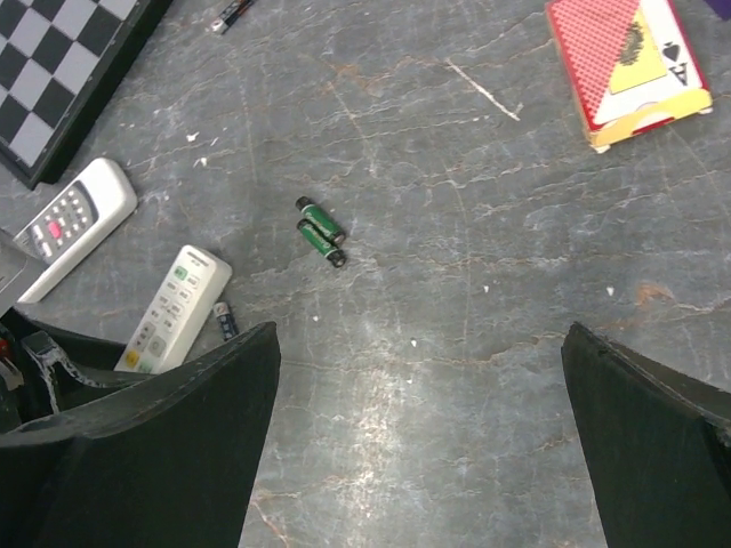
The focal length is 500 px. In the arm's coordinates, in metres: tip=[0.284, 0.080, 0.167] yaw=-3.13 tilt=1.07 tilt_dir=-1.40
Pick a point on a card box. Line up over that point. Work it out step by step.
Card box: at (629, 63)
Spot straight below the gripper: (497, 344)
Gap right in the picture ≈ 0.084 m
Gap up in the picture ≈ 0.158 m
Picture right, in the arm's axes = (cos(yaw), sin(yaw)) = (cos(-3.13), sin(-3.13)) = (-1.000, -0.012)
Picture up, in the arm's axes = (-sin(yaw), cos(yaw)) = (0.012, -1.000)
Move = gap right × picture right + gap up × picture up = 0.084 × (-1.000, -0.012) + 0.158 × (0.012, -1.000) = (-0.082, -0.159) m
New position = tip + move = (0.284, 0.080) + (-0.082, -0.159) = (0.202, -0.079) m
Length of the move = √((-0.082)² + (-0.159)²) = 0.179 m
Already lined up (within 0.02 m)? 0.179 ≥ 0.02, so no
